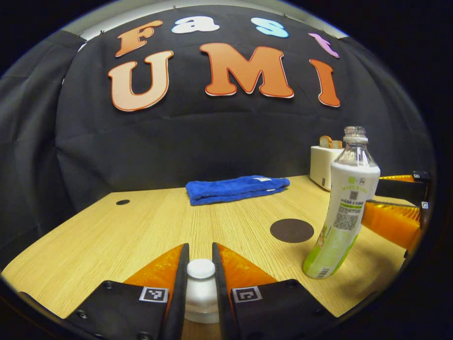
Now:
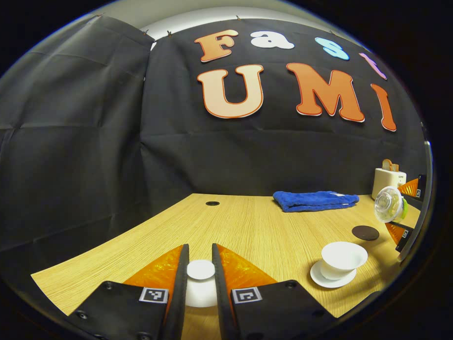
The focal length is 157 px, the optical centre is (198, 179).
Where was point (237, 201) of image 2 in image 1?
[148, 197]
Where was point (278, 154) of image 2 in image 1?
[186, 142]
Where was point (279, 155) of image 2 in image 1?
[186, 144]
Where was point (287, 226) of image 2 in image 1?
[186, 224]
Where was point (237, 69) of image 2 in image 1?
[146, 58]
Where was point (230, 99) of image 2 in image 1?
[136, 91]
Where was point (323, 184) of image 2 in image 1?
[246, 169]
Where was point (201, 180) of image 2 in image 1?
[115, 178]
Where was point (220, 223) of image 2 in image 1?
[116, 225]
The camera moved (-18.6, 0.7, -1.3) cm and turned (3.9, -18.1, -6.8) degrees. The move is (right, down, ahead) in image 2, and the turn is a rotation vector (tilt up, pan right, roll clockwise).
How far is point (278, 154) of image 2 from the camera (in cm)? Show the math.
Same point in image 1: (186, 142)
Lens distortion: too large to triangulate
Depth by eye ≈ 60.6 cm
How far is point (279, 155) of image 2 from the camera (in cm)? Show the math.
Same point in image 1: (186, 144)
Lens distortion: too large to triangulate
Depth by eye ≈ 60.7 cm
